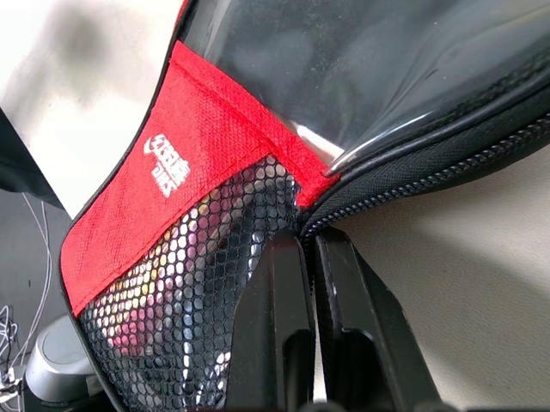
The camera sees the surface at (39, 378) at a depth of 29.7cm.
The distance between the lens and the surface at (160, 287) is 11.7cm.
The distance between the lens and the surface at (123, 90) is 19.9cm.
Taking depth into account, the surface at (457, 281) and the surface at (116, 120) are 19.1cm apart.
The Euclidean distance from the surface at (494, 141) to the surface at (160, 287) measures 10.4cm.
